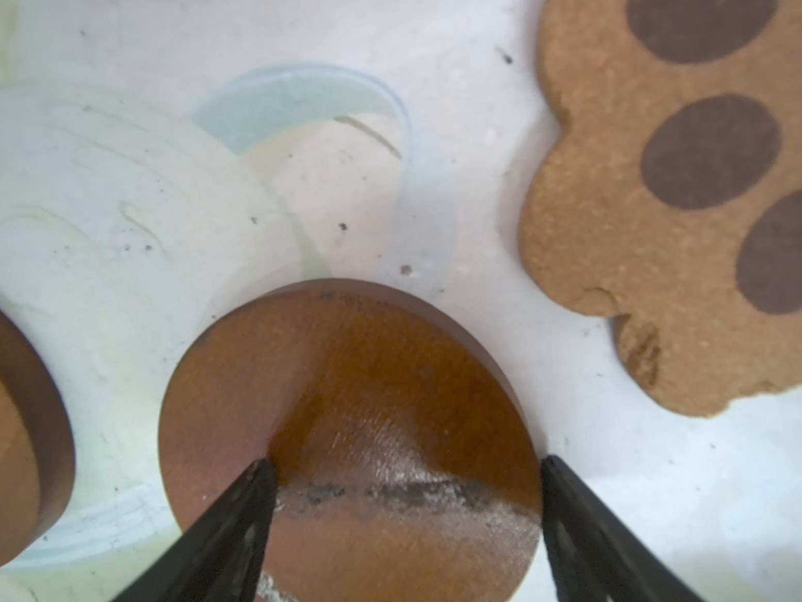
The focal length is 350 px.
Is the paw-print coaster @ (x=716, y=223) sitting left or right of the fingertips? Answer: Right.
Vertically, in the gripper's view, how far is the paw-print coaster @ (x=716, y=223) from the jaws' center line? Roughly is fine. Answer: 66 mm up.
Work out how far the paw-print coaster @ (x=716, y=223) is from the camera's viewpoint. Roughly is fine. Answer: Approximately 72 mm.
